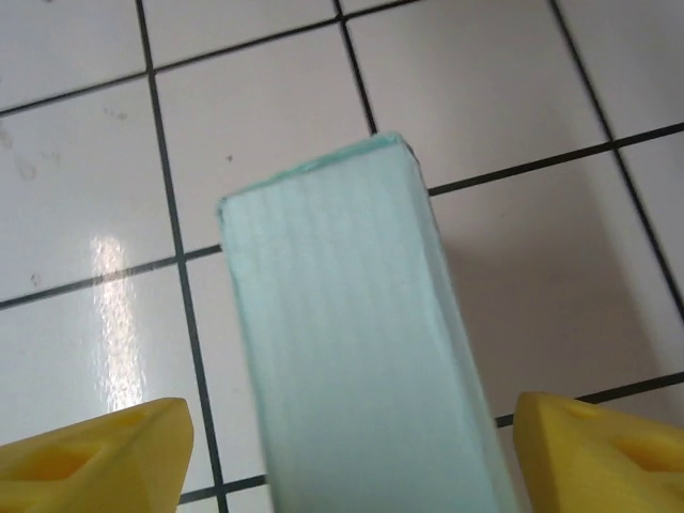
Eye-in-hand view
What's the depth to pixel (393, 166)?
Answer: 78 mm.
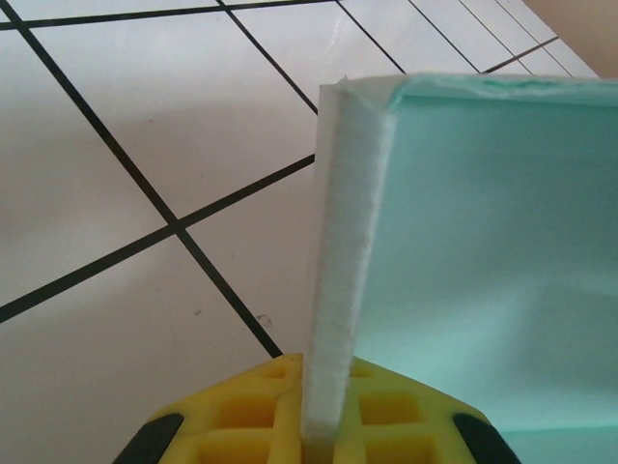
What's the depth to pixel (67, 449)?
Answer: 91 mm.
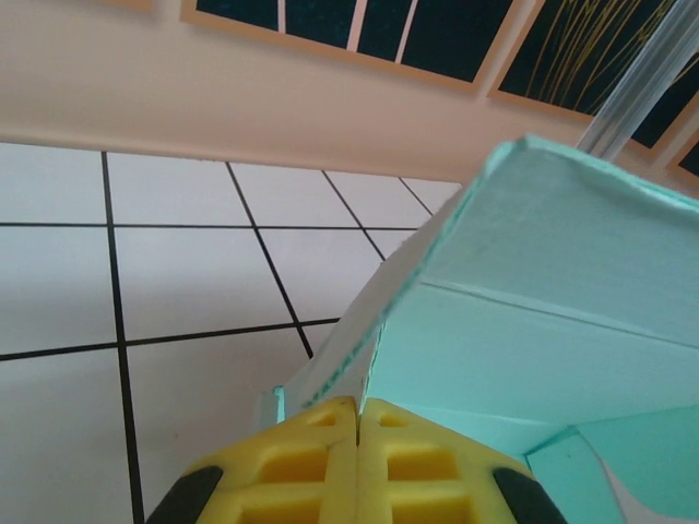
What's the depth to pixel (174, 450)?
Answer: 191 mm.
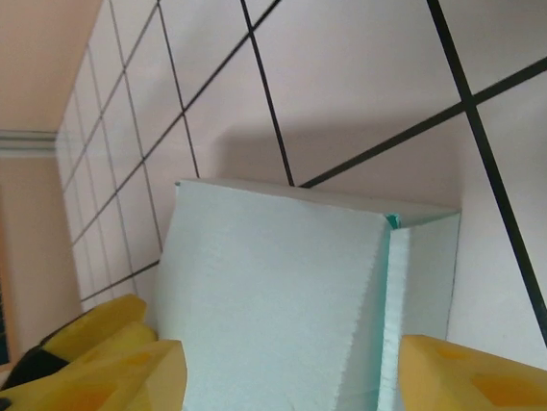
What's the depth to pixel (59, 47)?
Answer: 538 mm.
